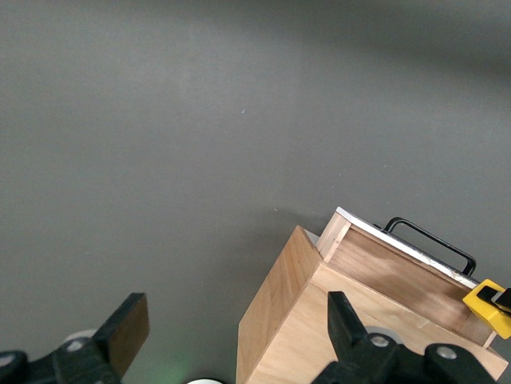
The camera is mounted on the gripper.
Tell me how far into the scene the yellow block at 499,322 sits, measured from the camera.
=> ~36.9 cm
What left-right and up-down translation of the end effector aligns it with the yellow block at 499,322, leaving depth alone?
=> Right by 30.0 cm, down by 10.7 cm
